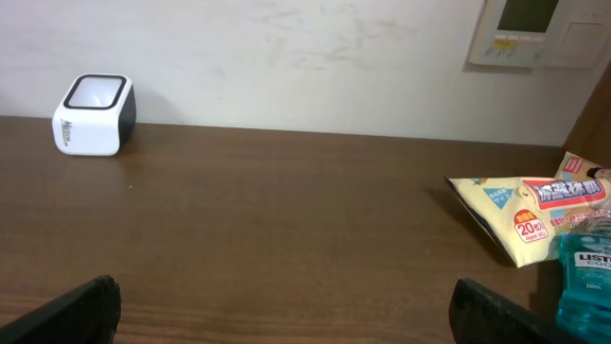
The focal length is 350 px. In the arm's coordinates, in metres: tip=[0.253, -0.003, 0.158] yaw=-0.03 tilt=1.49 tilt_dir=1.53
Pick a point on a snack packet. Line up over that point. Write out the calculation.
Snack packet: pixel (530, 207)
Where the gripper would land: below the picture
Error right in the picture ≈ 0.288 m
Error up in the picture ≈ 0.253 m
Picture right, in the arm's axes = (cos(yaw), sin(yaw)) = (cos(-0.03), sin(-0.03)) = (1.000, -0.030)
Picture up, in the arm's axes = (-sin(yaw), cos(yaw)) = (0.030, 1.000)
Move = error right * picture right + error up * picture up = 0.288 * (1.000, -0.030) + 0.253 * (0.030, 1.000) = (0.296, 0.244) m
Goal = tip + move = (0.253, -0.003) + (0.296, 0.244) = (0.549, 0.241) m
Length of the move = sqrt(0.296^2 + 0.244^2) = 0.384 m
Lined up to begin with (within 0.02 m)? 0.384 >= 0.02, so no
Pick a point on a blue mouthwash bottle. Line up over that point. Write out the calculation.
Blue mouthwash bottle: pixel (594, 272)
Where the gripper would land: below the picture
Error right in the picture ≈ 0.292 m
Error up in the picture ≈ 0.162 m
Picture right, in the arm's axes = (cos(yaw), sin(yaw)) = (cos(-0.03), sin(-0.03)) = (1.000, -0.030)
Picture up, in the arm's axes = (-sin(yaw), cos(yaw)) = (0.030, 1.000)
Move = error right * picture right + error up * picture up = 0.292 * (1.000, -0.030) + 0.162 * (0.030, 1.000) = (0.297, 0.153) m
Goal = tip + move = (0.253, -0.003) + (0.297, 0.153) = (0.550, 0.150) m
Length of the move = sqrt(0.297^2 + 0.153^2) = 0.334 m
Lined up to begin with (within 0.02 m)? 0.334 >= 0.02, so no
